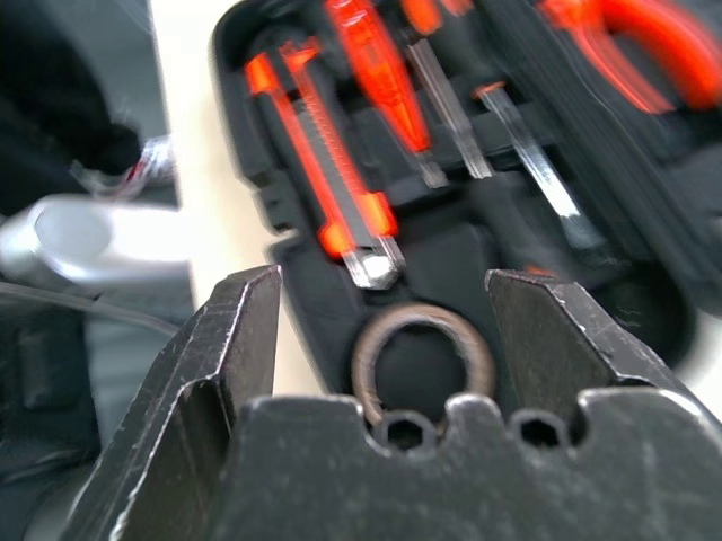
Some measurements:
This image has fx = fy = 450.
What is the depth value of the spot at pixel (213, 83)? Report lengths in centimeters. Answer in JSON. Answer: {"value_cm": 23.2}
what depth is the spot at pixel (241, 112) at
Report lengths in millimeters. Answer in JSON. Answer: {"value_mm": 208}
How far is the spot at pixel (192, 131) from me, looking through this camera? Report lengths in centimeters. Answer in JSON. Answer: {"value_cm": 22.6}
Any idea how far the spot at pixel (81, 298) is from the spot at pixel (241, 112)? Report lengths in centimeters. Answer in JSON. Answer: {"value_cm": 33.6}
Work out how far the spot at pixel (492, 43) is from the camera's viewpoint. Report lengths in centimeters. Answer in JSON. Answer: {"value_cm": 18.5}
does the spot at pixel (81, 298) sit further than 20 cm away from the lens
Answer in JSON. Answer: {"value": true}
